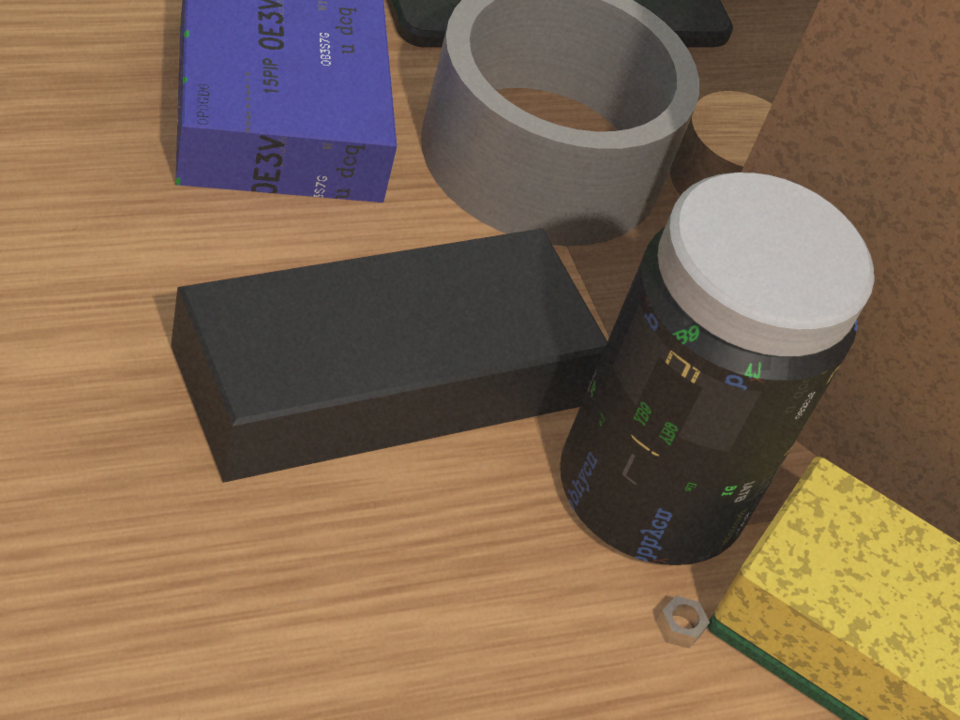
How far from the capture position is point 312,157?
0.570 m

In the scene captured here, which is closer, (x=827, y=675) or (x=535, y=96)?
(x=827, y=675)

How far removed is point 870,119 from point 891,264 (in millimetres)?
47

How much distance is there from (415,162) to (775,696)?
0.771 feet

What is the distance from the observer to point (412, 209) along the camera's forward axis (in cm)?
59.2

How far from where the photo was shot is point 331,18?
0.605 m

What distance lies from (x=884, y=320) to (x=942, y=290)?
25 mm

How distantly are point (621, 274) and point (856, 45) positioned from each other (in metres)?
0.150

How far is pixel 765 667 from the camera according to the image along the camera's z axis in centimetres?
49.7

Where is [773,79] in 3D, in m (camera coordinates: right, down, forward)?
(0.121, -0.116, 0.687)

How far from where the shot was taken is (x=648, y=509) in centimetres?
48.9

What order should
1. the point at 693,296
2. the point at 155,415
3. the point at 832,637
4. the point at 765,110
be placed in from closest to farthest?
the point at 693,296 → the point at 832,637 → the point at 155,415 → the point at 765,110

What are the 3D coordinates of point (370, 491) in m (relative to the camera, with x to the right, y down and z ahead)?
(-0.033, 0.040, 0.510)

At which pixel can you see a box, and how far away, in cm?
(286, 97), 57.2 cm

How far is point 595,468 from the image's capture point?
0.496 m

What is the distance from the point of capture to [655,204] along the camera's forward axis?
0.621m

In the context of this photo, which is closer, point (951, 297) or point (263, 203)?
point (951, 297)

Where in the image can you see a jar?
(714, 366)

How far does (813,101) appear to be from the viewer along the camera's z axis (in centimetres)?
48.6
